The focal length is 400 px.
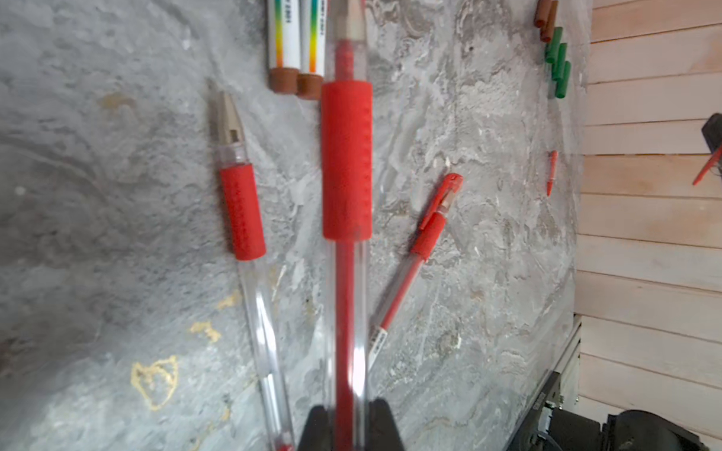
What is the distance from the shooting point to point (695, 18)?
60.0cm

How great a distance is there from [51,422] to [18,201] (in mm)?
51

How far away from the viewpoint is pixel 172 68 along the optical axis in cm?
10.9

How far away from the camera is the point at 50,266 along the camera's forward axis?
93mm

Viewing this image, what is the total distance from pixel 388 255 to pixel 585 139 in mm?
640

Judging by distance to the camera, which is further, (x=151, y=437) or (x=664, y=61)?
(x=664, y=61)

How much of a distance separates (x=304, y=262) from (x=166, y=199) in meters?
0.062

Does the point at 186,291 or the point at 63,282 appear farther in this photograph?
the point at 186,291

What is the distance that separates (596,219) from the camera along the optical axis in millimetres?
716

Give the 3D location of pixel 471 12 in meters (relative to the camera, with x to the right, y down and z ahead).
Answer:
(0.075, -0.136, 0.264)

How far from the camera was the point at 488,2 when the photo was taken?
0.285 m

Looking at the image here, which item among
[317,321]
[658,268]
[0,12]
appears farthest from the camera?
[658,268]

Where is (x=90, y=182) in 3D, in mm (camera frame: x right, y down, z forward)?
(-68, -10, 97)

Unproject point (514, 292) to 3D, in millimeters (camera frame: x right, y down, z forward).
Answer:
(149, 59, 399)

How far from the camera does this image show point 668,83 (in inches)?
24.86

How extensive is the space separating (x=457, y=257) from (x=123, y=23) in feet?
0.768

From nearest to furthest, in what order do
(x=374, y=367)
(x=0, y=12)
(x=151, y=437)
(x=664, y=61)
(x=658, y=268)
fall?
(x=0, y=12), (x=151, y=437), (x=374, y=367), (x=664, y=61), (x=658, y=268)

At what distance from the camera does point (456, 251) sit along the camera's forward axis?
28.0 cm

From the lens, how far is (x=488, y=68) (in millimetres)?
297

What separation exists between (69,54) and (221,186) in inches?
2.02

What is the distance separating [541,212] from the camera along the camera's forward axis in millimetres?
459

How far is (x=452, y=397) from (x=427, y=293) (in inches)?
3.56

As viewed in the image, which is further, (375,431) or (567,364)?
(567,364)
